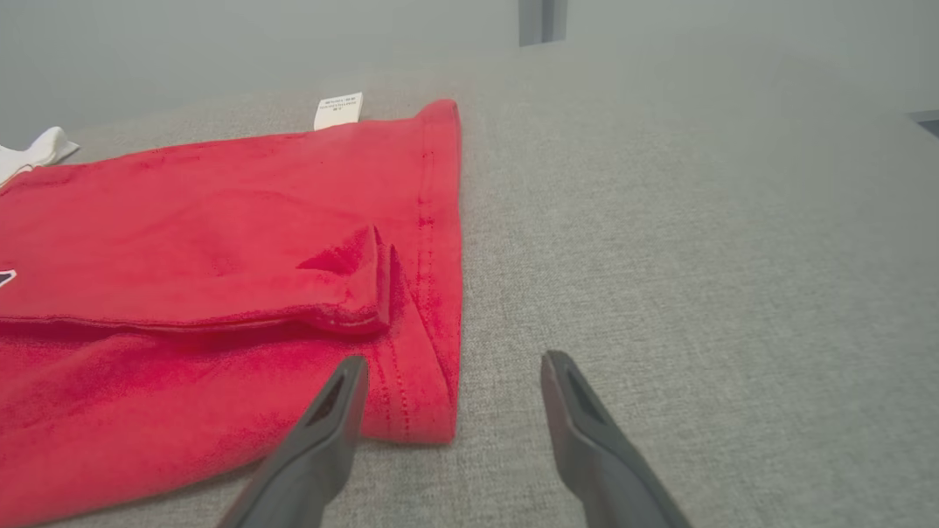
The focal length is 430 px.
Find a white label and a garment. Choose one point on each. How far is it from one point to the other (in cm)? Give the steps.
White label: at (337, 110), depth: about 25.5 cm
Garment: at (267, 281), depth: about 14.4 cm
Offset across the image: about 11.4 cm
Depth offset = 25.5 - 14.4 = 11.1 cm
Distance = sqrt(offset across the image^2 + depth offset^2) = sqrt(11.4^2 + 11.1^2) = 15.9 cm
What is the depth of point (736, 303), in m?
0.149
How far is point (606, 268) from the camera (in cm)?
16.4
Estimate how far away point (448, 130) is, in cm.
22.0
